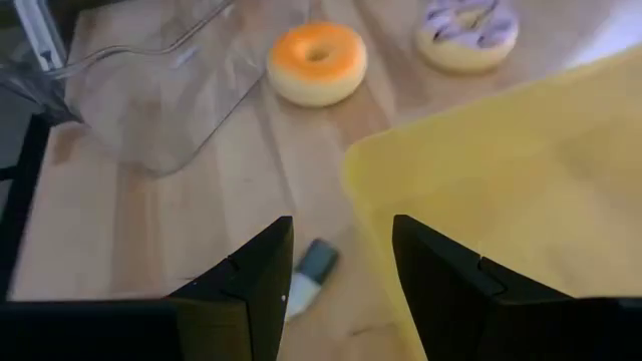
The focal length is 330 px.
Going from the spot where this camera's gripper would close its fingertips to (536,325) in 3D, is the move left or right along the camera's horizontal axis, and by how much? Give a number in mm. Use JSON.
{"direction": "right", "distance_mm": 22}

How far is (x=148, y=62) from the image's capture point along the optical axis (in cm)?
31.1

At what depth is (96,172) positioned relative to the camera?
0.249 m

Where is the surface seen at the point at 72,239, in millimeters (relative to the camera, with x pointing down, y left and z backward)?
(40, 168, -221)

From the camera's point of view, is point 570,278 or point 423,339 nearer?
point 423,339

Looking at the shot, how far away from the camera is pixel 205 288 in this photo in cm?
6.2

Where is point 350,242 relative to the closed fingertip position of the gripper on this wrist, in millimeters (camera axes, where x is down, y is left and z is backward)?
(20, -10, -96)

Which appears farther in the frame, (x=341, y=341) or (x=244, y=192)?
(x=244, y=192)

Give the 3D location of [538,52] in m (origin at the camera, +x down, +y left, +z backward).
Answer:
(-0.106, -0.182, -0.268)

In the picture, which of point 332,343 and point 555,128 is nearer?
point 332,343

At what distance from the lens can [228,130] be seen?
25.8 cm

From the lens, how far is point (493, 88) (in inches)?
9.93

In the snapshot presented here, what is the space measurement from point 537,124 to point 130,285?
29.3 centimetres

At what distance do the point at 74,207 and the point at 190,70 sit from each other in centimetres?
14.8

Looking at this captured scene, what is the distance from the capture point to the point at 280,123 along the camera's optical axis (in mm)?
255

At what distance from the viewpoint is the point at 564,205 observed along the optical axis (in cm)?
19.8

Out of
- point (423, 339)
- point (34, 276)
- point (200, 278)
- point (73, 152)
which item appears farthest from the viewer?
point (73, 152)

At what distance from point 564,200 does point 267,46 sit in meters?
0.263

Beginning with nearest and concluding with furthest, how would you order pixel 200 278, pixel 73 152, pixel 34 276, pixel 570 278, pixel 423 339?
pixel 200 278
pixel 423 339
pixel 570 278
pixel 34 276
pixel 73 152

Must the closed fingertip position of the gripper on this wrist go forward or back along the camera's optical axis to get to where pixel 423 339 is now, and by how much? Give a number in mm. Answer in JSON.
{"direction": "back", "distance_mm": 21}

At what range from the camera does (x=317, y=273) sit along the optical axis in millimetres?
185

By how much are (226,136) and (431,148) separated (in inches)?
6.04

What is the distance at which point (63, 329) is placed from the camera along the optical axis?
0.034 m

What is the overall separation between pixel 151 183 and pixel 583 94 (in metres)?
0.327

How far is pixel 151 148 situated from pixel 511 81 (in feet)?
0.941

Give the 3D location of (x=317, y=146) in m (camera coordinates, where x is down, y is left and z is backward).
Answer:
(-0.025, 0.000, -0.239)

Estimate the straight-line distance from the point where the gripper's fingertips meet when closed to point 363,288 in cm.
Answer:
9.3
